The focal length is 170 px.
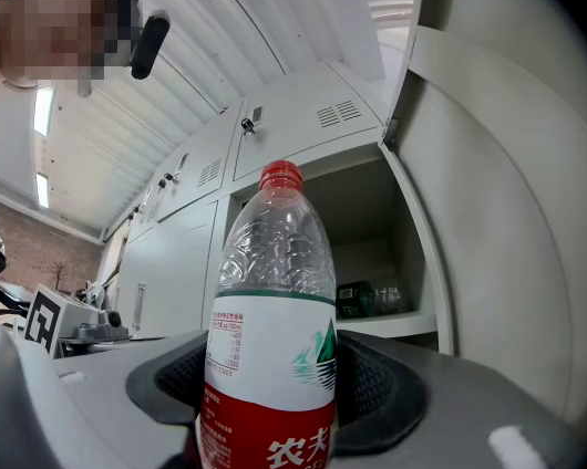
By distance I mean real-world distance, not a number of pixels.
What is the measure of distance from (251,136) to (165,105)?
61.40 inches

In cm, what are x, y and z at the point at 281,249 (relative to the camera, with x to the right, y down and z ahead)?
(-0.6, 0.8, 8.5)

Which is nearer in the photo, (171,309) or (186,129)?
(171,309)

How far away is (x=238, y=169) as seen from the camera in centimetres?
28.9

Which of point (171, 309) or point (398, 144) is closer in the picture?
point (398, 144)

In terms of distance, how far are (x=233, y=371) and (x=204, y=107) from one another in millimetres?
1783

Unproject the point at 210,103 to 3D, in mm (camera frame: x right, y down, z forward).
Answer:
(-675, -1157, 1148)

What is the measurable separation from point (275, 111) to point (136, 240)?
0.547 metres

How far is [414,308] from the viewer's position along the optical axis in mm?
299

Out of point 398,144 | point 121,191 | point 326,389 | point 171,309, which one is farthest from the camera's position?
point 121,191

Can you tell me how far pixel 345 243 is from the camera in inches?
21.79

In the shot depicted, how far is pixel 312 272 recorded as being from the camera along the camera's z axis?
8.4 centimetres

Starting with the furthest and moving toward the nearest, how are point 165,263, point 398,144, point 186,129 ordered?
point 186,129 → point 165,263 → point 398,144

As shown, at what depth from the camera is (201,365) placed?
2.59 inches

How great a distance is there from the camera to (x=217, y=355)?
2.41 inches

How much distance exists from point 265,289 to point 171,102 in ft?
6.019

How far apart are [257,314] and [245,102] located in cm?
60.1

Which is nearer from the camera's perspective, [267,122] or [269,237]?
[269,237]

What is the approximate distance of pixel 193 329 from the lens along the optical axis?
0.189 meters

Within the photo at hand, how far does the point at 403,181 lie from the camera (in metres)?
0.164

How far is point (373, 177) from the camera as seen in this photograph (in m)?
0.286

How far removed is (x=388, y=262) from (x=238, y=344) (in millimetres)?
532

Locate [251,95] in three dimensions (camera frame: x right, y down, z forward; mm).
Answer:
(-120, -450, 446)
